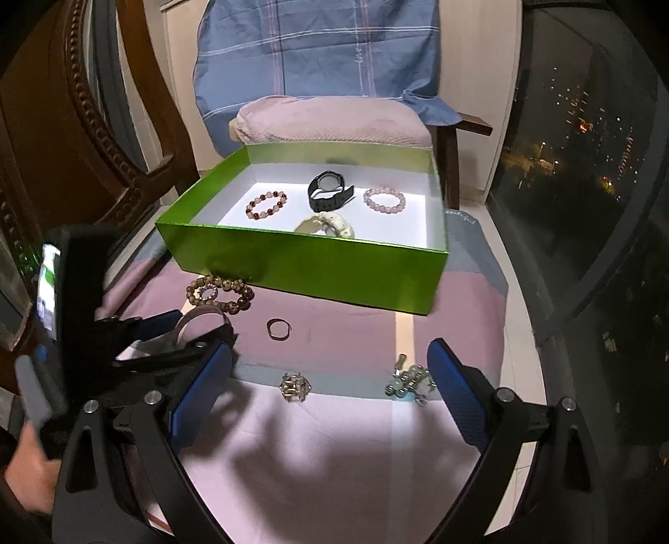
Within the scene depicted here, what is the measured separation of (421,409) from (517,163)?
109.2 cm

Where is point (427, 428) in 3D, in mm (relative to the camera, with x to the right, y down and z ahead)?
(67, 108, 145)

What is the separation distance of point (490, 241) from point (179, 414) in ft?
3.652

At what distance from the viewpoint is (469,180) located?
1.014 metres

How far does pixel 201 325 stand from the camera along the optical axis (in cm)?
21.4

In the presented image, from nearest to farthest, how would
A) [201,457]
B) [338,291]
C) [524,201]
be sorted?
1. [201,457]
2. [338,291]
3. [524,201]

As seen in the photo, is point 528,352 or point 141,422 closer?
point 141,422

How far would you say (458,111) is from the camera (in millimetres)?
791

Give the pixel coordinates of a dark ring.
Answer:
(278, 328)

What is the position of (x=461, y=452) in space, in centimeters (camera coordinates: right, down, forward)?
(9.0, 12.4, 12.8)

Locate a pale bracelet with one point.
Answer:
(326, 224)

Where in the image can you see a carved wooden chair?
[104,125]

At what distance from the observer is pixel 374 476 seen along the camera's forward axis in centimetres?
12.7

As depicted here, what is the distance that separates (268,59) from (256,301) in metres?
0.954

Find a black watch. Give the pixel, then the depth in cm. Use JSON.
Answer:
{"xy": [328, 192], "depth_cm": 33.9}

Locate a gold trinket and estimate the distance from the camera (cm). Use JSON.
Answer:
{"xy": [297, 387], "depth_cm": 17.2}

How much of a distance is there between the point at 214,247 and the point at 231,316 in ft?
0.211

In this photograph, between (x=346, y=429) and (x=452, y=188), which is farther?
(x=452, y=188)

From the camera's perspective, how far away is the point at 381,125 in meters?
0.355

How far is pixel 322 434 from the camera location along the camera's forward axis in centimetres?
15.0

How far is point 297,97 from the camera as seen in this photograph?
77.0 cm

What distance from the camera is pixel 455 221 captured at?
0.295 m
